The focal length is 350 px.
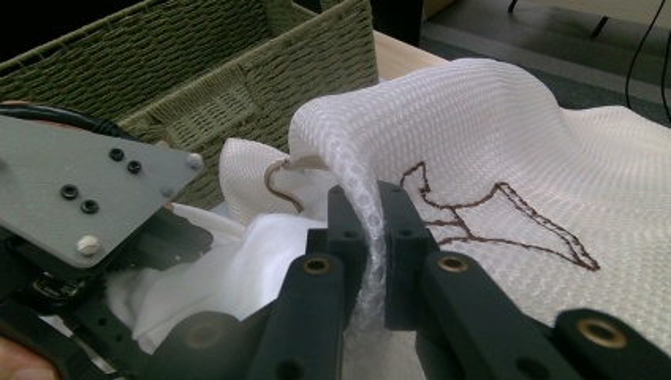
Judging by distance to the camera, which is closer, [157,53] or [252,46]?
[157,53]

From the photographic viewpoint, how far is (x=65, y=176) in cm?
11.7

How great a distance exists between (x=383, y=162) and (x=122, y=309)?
0.124m

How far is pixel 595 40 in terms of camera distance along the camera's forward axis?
4.943ft

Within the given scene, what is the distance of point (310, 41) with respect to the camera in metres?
0.327

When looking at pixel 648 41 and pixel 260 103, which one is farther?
pixel 648 41

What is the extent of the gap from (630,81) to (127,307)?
1.738 metres

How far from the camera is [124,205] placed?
12.7cm

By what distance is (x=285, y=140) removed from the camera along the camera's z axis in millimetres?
366

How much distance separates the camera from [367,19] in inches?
13.89

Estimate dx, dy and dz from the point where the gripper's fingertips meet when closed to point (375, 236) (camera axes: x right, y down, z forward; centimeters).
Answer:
(0.1, 0.5, -2.5)

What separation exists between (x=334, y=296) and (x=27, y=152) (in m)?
0.116

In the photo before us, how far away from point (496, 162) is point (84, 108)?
50.4cm

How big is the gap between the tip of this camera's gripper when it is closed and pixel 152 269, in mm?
101

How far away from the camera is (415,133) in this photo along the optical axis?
0.171m

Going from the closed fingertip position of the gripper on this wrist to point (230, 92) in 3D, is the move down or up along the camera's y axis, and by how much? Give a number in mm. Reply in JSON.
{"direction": "up", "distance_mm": 92}

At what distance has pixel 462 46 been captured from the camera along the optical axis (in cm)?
169.1

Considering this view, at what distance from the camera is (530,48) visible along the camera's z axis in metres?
1.575

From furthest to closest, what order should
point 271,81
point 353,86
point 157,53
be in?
point 157,53
point 353,86
point 271,81

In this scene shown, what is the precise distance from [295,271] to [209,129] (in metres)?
0.272

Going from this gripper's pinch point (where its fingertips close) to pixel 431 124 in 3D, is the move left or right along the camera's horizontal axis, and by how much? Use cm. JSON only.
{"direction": "right", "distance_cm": 4.1}

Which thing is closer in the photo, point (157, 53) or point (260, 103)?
point (260, 103)

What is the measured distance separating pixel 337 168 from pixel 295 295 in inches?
1.85

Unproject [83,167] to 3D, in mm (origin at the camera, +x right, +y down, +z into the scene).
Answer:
(-90, -8, 122)

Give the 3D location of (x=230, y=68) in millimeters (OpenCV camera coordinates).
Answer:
(-89, -103, 292)

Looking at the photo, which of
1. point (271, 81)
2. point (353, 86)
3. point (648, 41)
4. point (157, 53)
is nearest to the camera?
point (271, 81)

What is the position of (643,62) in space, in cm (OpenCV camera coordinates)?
(121.3, -50.0, 134.7)
